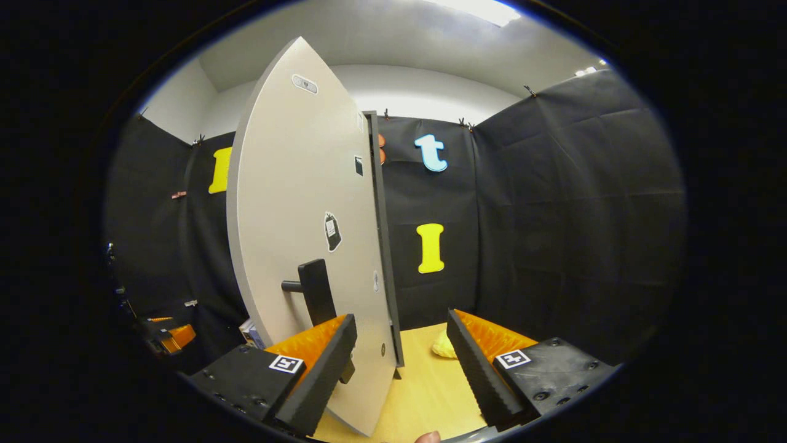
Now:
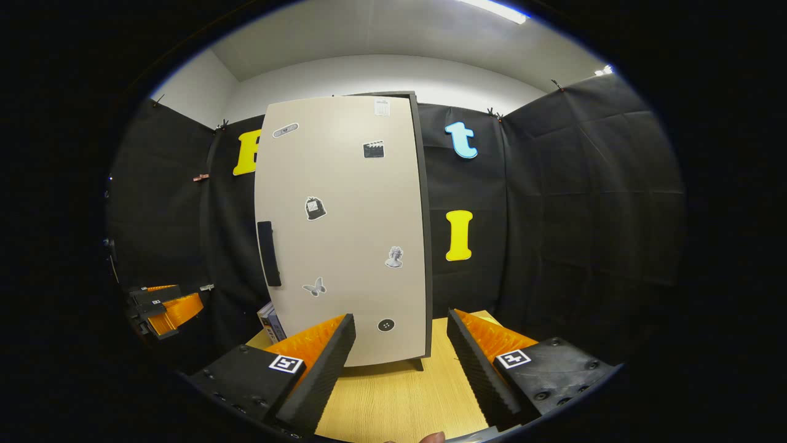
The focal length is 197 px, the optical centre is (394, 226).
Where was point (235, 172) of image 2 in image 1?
[210, 190]
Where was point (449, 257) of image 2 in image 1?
[421, 269]
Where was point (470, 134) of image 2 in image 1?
[439, 146]
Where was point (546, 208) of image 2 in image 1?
[517, 218]
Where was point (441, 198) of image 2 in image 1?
[411, 212]
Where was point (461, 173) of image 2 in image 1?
[431, 186]
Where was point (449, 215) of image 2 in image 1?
[419, 229]
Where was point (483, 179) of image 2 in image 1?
[453, 192]
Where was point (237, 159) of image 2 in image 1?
[212, 176]
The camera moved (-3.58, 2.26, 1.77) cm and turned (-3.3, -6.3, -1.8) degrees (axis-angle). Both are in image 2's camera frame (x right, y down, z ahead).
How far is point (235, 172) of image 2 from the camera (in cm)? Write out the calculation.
Same point in image 1: (210, 190)
Lens distortion: too large to triangulate
Depth ≈ 70.1 cm
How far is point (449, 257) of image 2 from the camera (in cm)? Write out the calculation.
Same point in image 1: (421, 269)
Lens distortion: small
With the camera's turn undone = (421, 269) rotated by (3.3, 6.3, 1.8) degrees = (442, 259)
Disparity in x = 442 - 449 = -7 px, too small to triangulate
Depth ≈ 97.7 cm
